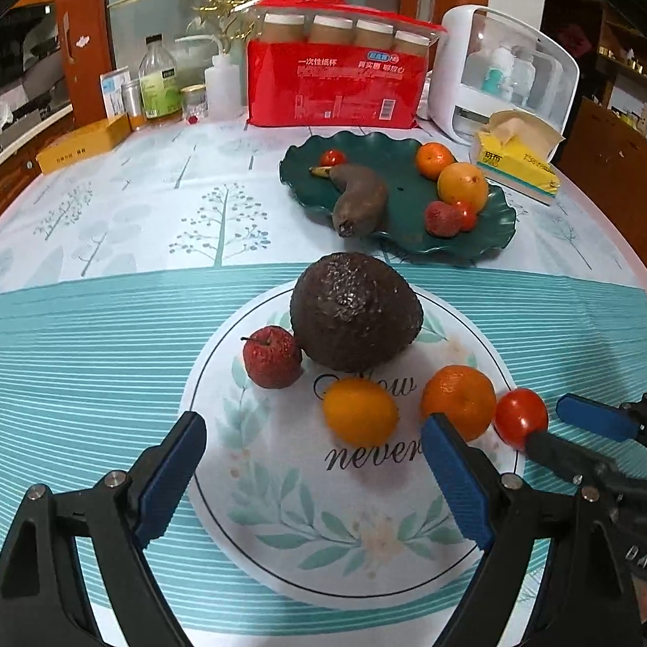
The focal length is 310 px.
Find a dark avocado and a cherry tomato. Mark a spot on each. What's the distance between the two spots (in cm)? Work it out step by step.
Dark avocado: pixel (354, 312), depth ≈ 13.6 cm
Cherry tomato: pixel (522, 414), depth ≈ 13.6 cm
Offset across the image ≈ 11.0 cm
Depth offset = 13.6 − 13.6 = 0.0 cm
Straight-line distance = √(offset across the image² + depth offset²) = √(11.0² + 0.0²) = 11.0 cm
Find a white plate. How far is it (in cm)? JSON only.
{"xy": [335, 525], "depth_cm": 12.6}
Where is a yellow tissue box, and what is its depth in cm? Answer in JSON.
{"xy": [511, 164], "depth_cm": 31.3}
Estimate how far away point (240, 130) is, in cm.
39.7
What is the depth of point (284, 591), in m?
0.106
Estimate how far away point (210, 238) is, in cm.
23.5
